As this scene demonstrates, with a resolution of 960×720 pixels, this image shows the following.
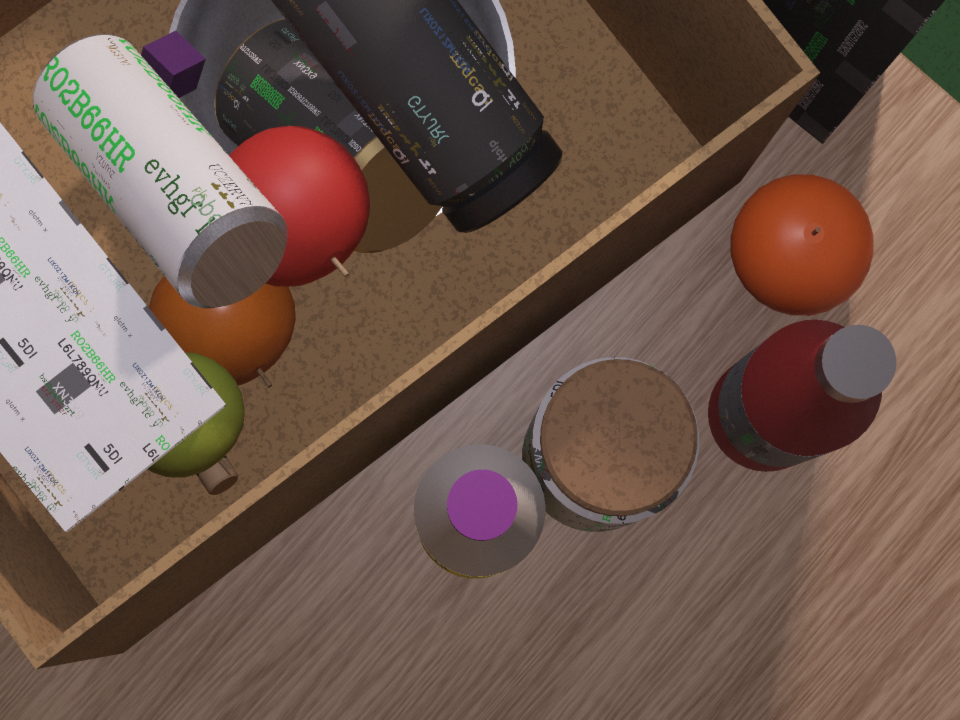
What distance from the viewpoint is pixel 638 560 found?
1.020 meters

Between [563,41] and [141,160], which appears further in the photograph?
[563,41]

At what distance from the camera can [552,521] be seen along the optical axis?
1.022m

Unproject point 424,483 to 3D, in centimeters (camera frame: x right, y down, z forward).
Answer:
(-2.5, 5.5, 89.6)

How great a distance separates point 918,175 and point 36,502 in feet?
1.598

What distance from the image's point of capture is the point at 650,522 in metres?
1.023

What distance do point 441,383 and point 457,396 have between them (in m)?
0.124

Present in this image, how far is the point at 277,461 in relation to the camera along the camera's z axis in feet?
3.345

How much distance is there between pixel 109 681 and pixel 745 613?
32.4 cm

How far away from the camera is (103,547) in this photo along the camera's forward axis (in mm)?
1013

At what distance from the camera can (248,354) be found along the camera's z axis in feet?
3.169

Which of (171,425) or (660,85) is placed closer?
(171,425)

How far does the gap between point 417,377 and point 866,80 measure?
0.896 ft

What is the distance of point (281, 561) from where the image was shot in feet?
3.335

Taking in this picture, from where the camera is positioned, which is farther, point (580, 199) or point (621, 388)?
point (580, 199)

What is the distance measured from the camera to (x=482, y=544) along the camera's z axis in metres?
0.870

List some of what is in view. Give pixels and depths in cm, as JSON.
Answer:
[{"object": "block", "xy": [175, 62], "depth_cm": 96.1}, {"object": "jar", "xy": [611, 444], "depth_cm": 88.2}]

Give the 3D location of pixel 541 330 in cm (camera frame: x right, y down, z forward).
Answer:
(3.1, -1.5, 101.4)
